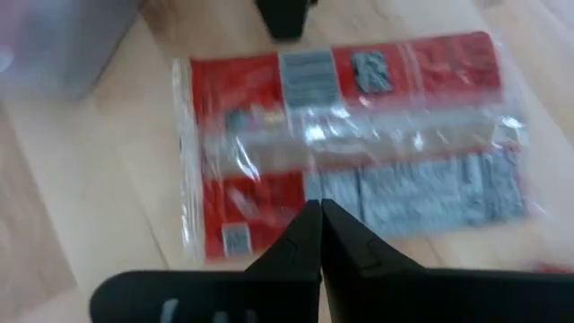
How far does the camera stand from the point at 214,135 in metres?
0.153

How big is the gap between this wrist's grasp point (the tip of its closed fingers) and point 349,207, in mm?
45

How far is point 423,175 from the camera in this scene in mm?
153

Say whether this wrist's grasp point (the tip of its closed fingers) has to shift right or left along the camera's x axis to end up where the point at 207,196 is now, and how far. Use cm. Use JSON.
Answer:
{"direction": "left", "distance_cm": 5.2}

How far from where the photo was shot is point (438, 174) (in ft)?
0.502

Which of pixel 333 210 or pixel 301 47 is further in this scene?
pixel 301 47

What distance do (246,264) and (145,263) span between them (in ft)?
0.173

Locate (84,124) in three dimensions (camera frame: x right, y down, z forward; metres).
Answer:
(-0.118, -0.022, 0.167)

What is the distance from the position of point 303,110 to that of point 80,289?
14.7cm

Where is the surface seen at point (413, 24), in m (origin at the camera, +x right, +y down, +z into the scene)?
(0.080, -0.088, 0.184)

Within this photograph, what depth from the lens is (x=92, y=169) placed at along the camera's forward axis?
161mm

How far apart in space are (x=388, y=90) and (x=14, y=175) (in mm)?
213

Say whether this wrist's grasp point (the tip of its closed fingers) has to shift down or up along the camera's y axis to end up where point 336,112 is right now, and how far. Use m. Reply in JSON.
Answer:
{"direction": "up", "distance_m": 0.045}

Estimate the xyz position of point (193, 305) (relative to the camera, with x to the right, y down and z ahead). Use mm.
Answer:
(-11, 17, 34)

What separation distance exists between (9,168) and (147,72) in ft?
0.306

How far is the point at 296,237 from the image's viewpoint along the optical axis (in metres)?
0.073

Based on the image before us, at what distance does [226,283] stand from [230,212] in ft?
0.385

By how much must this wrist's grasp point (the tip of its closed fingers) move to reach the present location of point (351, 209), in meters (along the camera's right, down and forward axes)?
(0.021, 0.006, 0.039)

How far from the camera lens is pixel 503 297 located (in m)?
0.033

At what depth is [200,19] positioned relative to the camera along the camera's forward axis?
184mm

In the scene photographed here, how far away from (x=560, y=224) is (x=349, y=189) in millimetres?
113

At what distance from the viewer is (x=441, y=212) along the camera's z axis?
15.0cm

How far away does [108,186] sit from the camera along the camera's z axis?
15.8cm

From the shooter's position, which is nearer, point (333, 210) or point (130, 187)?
point (333, 210)

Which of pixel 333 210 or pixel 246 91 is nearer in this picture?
pixel 333 210
